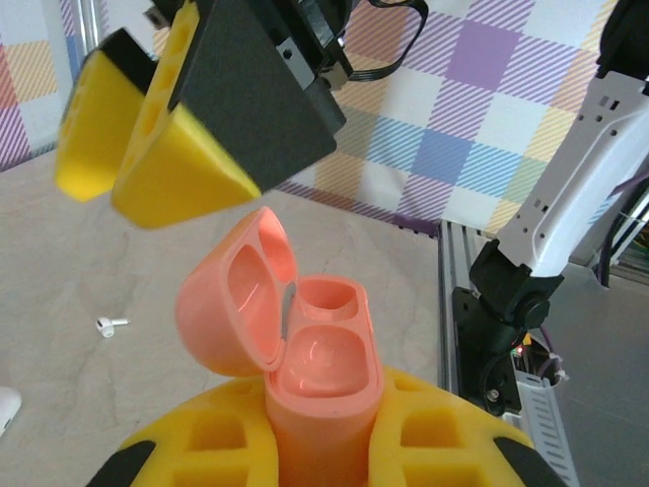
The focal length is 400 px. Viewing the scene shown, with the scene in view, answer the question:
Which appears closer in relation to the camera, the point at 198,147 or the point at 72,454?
the point at 198,147

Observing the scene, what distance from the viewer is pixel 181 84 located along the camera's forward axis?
97 mm

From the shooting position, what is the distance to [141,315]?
1.495ft

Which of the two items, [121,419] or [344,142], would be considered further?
[344,142]

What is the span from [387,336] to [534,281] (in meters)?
0.184

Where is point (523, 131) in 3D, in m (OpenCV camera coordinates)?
(0.350, -0.193, 0.674)

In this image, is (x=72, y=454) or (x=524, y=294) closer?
(x=72, y=454)

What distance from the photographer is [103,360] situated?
0.400 meters

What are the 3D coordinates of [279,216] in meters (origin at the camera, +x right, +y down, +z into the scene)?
(-0.067, -0.048, 0.683)

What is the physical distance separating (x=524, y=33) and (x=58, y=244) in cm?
73.7

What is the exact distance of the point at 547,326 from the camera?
22.98 inches

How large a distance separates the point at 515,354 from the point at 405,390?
1.744 feet

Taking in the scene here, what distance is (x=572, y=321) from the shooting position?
0.606 m

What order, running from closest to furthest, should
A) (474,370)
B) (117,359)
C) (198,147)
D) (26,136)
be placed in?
(198,147), (117,359), (474,370), (26,136)

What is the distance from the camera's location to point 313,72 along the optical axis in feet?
0.438

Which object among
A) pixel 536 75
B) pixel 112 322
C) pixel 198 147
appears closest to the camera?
pixel 198 147

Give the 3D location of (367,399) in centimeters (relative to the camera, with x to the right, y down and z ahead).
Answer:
(0.8, 2.5, 6.5)

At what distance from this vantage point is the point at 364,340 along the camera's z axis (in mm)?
82

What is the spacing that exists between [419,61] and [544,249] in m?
0.406

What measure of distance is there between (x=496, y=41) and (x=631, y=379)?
0.525m

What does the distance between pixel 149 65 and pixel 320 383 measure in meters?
0.172

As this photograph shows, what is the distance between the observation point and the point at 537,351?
1.764 feet

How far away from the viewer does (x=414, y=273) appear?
0.631m
